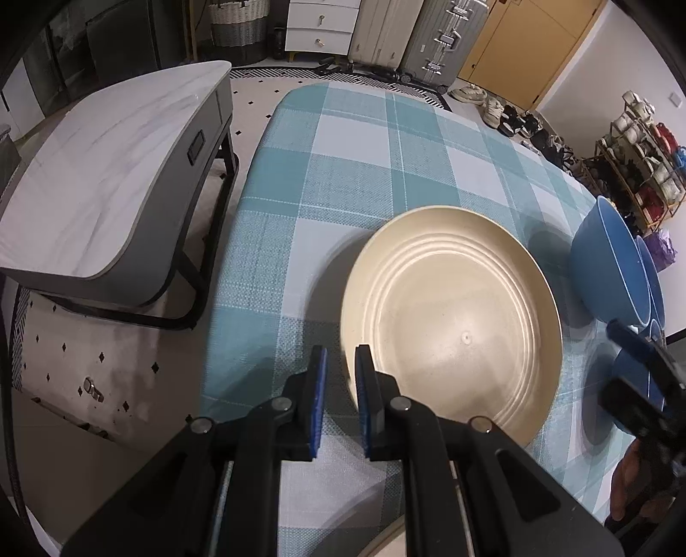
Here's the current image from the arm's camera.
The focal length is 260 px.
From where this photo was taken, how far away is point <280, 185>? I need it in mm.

The camera is 198 mm from point <280, 185>.

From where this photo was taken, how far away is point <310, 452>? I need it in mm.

The camera is 66 mm from point <310, 452>.

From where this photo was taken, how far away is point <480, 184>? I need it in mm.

The camera is 251 mm from point <480, 184>.

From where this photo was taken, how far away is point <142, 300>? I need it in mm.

The camera is 336 mm from point <142, 300>.

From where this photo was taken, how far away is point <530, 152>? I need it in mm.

The camera is 326 mm from point <530, 152>.

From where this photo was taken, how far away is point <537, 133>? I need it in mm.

The camera is 1245 mm from point <537, 133>.

